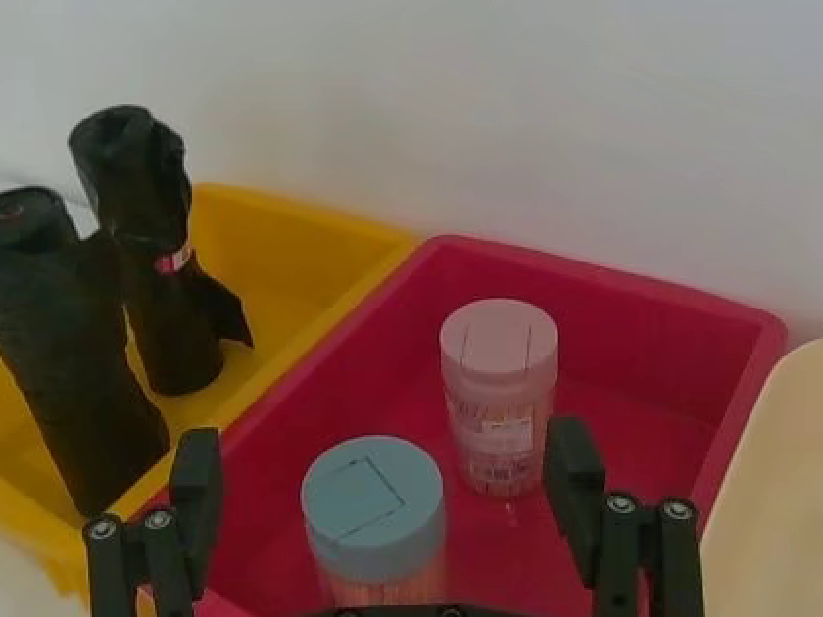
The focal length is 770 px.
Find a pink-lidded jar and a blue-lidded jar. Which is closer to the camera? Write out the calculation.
Pink-lidded jar: pixel (500, 382), depth ~ 31.1 cm
Blue-lidded jar: pixel (373, 522), depth ~ 25.2 cm
Depths: 25.2 < 31.1
Closer to the camera: blue-lidded jar
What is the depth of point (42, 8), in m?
0.546
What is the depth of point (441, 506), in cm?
25.8
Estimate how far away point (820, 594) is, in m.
0.298
